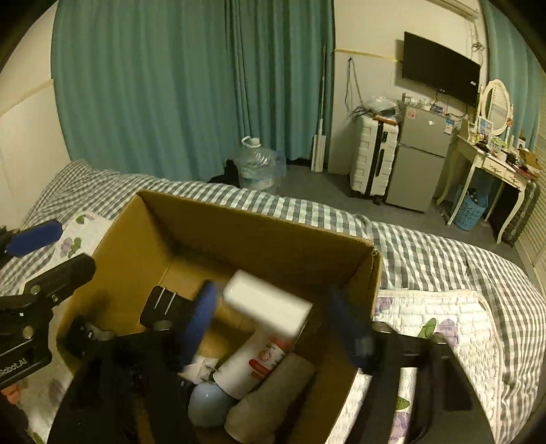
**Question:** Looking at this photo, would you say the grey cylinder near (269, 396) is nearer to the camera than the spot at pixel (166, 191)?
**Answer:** Yes.

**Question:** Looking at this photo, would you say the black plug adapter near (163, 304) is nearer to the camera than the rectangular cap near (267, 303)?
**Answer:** No.

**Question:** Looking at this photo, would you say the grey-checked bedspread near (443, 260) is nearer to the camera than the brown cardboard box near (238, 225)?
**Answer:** No.

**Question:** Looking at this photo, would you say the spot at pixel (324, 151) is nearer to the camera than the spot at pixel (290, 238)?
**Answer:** No.

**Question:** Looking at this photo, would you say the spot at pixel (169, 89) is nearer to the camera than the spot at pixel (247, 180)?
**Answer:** Yes.

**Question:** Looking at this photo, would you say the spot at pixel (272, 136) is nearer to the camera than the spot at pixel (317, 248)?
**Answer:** No.

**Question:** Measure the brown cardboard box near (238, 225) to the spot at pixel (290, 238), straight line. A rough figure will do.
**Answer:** 42 mm.

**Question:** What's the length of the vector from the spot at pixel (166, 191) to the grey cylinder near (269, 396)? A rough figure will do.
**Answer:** 383 mm.

